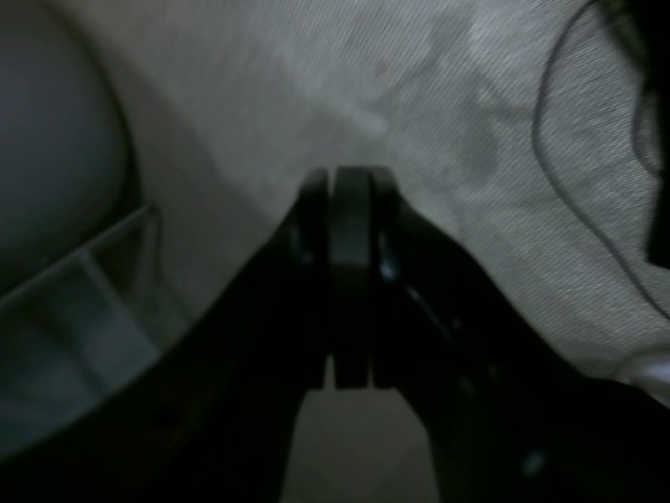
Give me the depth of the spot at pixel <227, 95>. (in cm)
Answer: approximately 38.6 centimeters
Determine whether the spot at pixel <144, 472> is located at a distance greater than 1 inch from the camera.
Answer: yes
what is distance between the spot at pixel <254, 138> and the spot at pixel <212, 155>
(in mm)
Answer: approximately 50 millimeters
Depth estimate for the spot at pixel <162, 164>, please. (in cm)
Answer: approximately 46.3 centimeters
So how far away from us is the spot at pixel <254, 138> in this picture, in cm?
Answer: approximately 39.4 centimeters
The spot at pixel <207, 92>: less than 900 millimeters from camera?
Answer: yes
